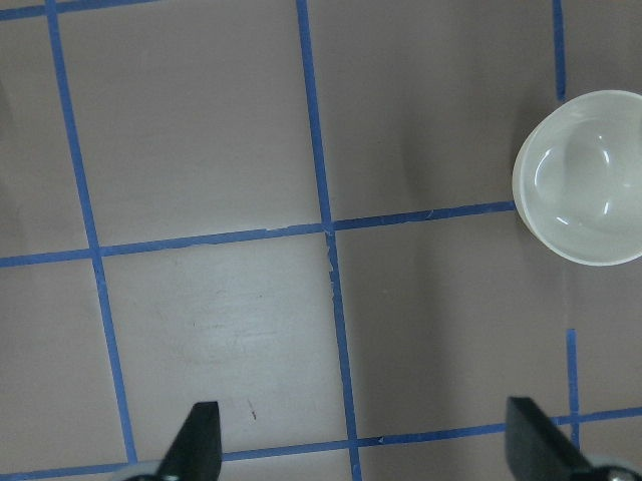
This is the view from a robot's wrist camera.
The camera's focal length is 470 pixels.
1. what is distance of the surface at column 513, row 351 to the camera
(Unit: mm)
Around 491mm.
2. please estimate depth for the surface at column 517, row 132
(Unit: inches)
About 18.1in.
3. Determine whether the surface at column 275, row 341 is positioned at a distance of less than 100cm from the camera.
yes
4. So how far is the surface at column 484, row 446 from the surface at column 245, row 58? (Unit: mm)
roughly 475mm
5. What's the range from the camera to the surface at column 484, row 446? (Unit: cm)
I'd say 50.6cm.
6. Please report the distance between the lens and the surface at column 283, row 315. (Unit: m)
Its depth is about 0.484m.
